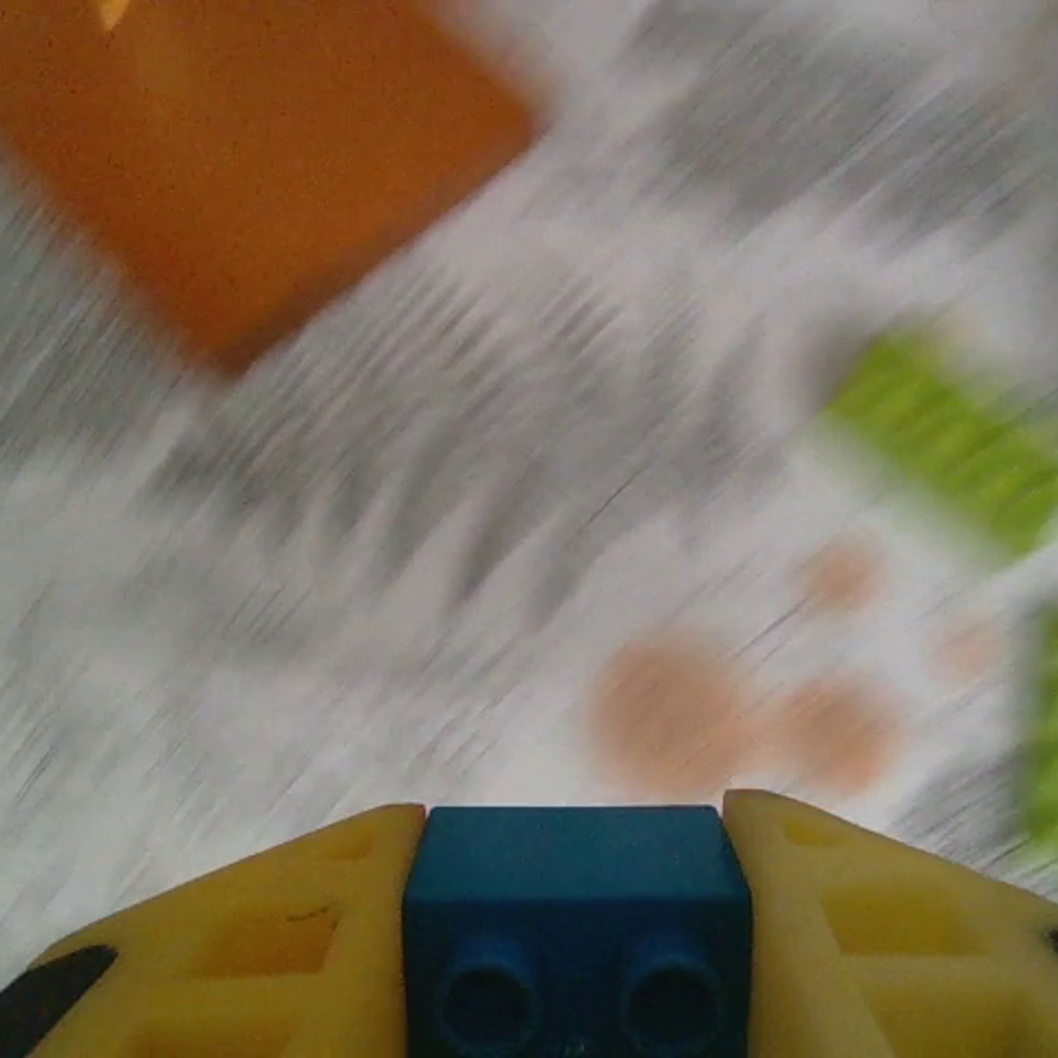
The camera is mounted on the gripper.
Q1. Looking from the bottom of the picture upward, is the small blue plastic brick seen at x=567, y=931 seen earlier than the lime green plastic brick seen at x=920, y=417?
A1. Yes

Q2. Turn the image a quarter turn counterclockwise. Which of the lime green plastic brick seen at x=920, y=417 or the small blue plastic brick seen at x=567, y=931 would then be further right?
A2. The small blue plastic brick

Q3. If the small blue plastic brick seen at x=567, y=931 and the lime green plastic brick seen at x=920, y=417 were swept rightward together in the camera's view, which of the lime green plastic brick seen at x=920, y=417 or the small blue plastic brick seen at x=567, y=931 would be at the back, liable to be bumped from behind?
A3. The small blue plastic brick

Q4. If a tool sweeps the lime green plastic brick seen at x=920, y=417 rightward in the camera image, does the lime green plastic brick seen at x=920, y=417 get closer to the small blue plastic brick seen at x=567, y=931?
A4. No

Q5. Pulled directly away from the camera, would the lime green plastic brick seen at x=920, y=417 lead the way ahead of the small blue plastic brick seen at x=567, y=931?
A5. Yes

